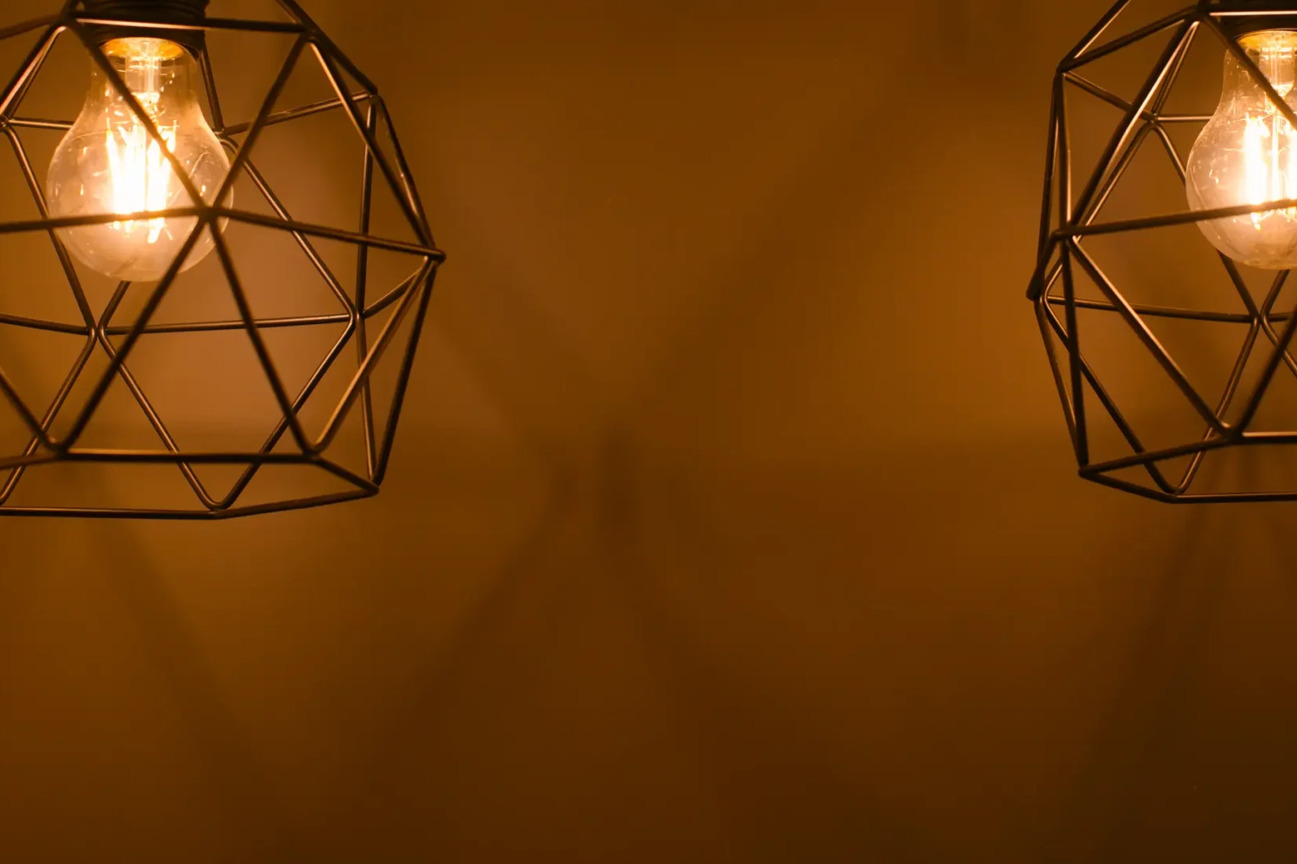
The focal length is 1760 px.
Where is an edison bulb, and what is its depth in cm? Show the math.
Location: (137, 164)
Endpoints: (117, 279), (157, 37)
Size in pixels = √((157 − 117)² + (279 − 37)²) = 245 px
Physical size ≈ 7.5 cm
Depth = focal length × physical size / size in pixels = 1760 × 7.5 / 245 = 53.9 cm
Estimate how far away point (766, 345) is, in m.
0.728
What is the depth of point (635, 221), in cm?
73.8
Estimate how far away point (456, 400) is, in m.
0.726
